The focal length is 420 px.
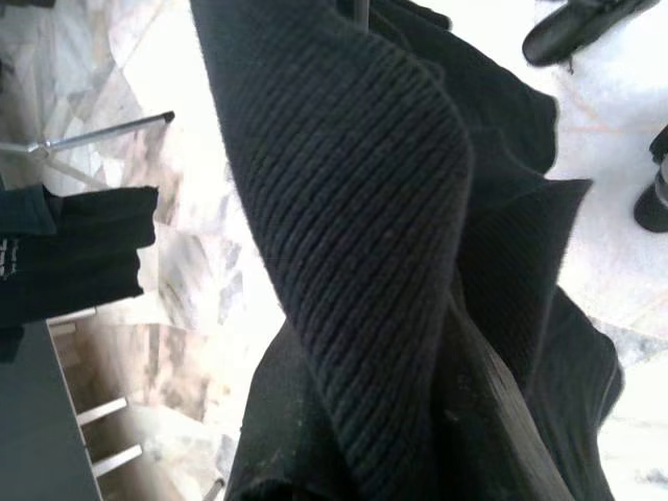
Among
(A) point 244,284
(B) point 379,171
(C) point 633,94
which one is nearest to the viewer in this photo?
(B) point 379,171

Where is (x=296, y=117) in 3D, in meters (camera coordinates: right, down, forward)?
(-0.005, -0.018, 0.057)

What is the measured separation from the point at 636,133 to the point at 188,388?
1312mm

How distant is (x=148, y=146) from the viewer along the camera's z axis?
1289 mm

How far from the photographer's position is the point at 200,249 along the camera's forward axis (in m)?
1.212

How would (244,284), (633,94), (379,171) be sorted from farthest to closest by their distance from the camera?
(244,284) → (633,94) → (379,171)

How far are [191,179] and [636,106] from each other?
1.027 m

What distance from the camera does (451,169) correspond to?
5.9 cm

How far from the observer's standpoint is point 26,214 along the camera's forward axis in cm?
85.1

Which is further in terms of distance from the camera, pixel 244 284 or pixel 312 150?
pixel 244 284

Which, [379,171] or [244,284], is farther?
[244,284]

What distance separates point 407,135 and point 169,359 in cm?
147.8

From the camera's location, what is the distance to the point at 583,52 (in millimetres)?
631

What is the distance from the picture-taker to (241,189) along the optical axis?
0.064 meters

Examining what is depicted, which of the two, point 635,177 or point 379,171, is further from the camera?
point 635,177

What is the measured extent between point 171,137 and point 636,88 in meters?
1.103

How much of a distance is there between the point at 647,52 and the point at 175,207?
3.730 ft

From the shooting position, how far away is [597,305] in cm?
66.7

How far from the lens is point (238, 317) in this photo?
1.157 meters

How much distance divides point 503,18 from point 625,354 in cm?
57.2

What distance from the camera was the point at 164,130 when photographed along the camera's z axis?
1.235 metres

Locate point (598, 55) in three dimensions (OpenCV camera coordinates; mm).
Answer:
(391, -294, 621)

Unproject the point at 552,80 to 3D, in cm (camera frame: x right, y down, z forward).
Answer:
(34.2, -27.2, 65.9)
